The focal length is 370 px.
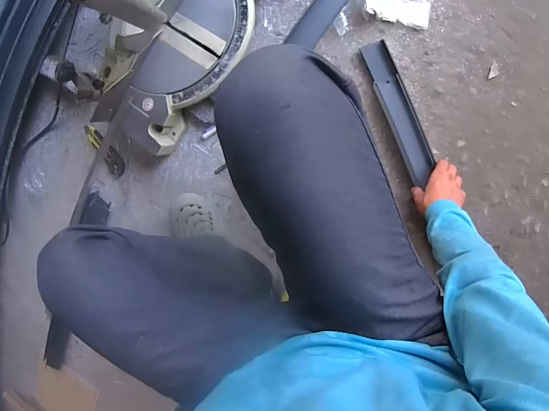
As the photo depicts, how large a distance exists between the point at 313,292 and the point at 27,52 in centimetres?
78.5

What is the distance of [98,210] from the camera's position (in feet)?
2.540

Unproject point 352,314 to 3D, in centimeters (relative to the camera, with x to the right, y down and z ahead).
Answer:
(7.9, 11.4, 36.6)

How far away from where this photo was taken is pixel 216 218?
751 mm

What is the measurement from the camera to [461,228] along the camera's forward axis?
49.9 cm

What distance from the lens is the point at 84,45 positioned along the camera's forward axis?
72.6 centimetres

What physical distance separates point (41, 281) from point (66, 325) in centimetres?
6.1

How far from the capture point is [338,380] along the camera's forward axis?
1.016 ft

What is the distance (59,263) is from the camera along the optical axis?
0.380 meters

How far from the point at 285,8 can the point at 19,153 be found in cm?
75.9

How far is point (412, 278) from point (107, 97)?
612 millimetres

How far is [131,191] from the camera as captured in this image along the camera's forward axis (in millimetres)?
789

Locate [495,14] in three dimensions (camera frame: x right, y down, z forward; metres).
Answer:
(0.458, -0.426, 0.611)

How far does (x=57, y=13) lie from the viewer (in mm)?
636

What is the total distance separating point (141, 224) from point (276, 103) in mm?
618

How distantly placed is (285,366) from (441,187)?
1.440ft

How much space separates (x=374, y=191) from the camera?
322 mm

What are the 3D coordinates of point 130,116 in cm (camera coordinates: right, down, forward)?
(-29.1, -17.5, 67.9)
